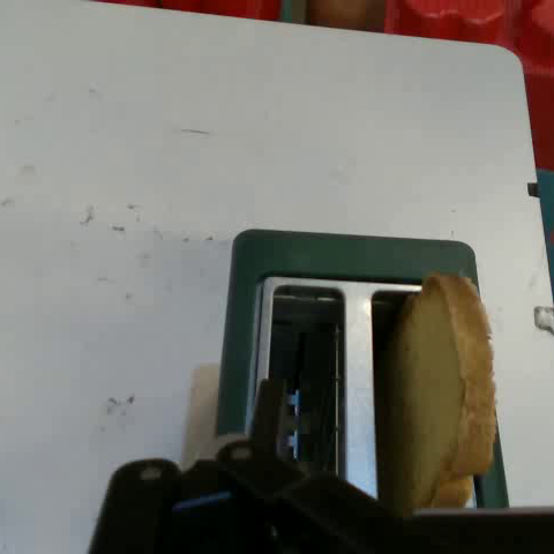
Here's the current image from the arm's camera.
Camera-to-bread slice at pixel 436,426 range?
28.0 centimetres, roughly.
